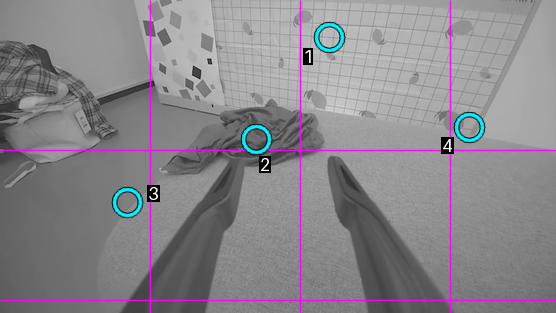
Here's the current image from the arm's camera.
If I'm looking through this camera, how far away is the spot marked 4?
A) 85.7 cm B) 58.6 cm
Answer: A
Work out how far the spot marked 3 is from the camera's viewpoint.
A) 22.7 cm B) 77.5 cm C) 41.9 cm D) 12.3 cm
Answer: B
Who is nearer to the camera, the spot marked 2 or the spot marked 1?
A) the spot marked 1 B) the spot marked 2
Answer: B
